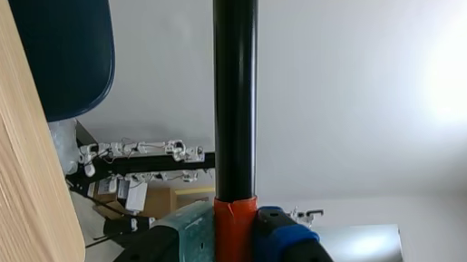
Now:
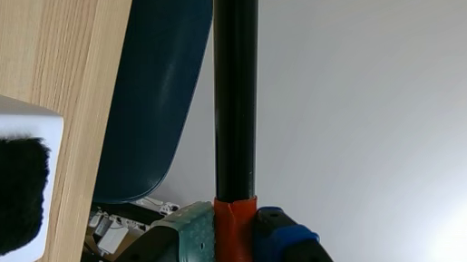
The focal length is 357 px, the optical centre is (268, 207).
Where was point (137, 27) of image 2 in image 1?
out of view
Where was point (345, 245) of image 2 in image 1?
[359, 118]
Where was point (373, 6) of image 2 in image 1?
out of view
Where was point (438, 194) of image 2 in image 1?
[439, 19]
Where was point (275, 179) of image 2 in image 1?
[262, 74]
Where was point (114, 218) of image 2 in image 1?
[129, 177]
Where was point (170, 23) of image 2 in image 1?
out of view
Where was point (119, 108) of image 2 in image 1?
[24, 7]
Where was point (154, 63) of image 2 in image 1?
out of view
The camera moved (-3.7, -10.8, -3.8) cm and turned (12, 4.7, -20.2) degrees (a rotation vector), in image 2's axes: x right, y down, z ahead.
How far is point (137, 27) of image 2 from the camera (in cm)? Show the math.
Same point in image 1: out of view, so can't triangulate
Estimated depth ~ 48.4 cm
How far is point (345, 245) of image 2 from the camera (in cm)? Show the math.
Same point in image 1: (359, 118)
Lens distortion: small
With the camera's turn undone = (359, 118) rotated by (-12, -4.7, 20.2) degrees = (339, 224)
Disparity in y = 224 - 245 = -21 px
Pixels from centre = 224 - 207 = 17 px
Depth = (focal length * move down - pixels from centre * move ahead) / disparity = (357 * (-10.8) - 17 * (-3.8)) / (-21) = (-3855.6 - (-64.6)) / (-21) = -3791 / (-21) = 180.5 cm
